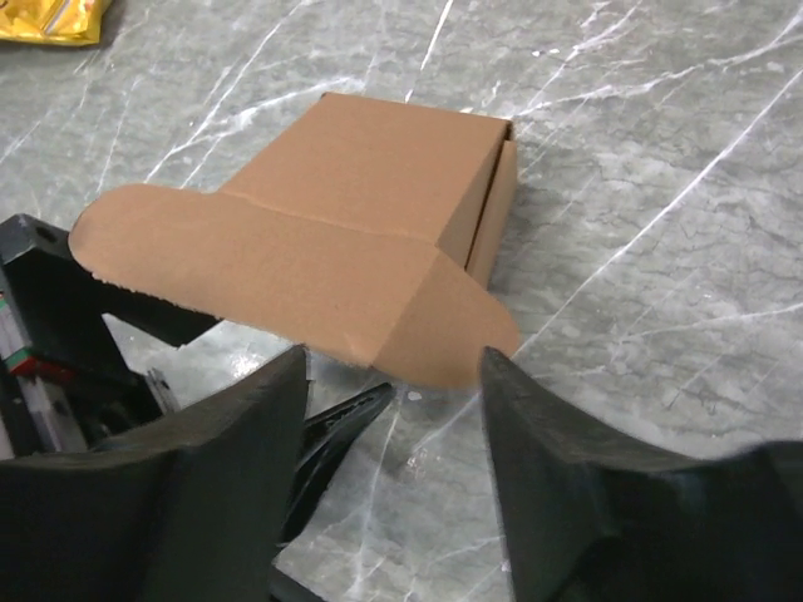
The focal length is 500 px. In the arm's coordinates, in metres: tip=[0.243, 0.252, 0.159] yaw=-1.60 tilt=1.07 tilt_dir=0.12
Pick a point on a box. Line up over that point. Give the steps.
Box: pixel (349, 243)
Where the gripper would land: (393, 359)
Error right in the picture ≈ -0.018 m
Error up in the picture ≈ 0.039 m
Picture right, in the arm's axes = (cos(yaw), sin(yaw)) = (cos(-1.60), sin(-1.60)) = (-0.029, -1.000)
Picture up, in the arm's axes = (-sin(yaw), cos(yaw)) = (1.000, -0.029)
Move = error right · picture right + error up · picture up = -0.018 · (-0.029, -1.000) + 0.039 · (1.000, -0.029) = (0.040, 0.017) m
Target = tip + move = (0.243, 0.252) + (0.040, 0.017) = (0.283, 0.269) m
Distance to move = √(0.040² + 0.017²) = 0.043 m
Lined up before the move (within 0.02 m)? 0.043 ≥ 0.02, so no
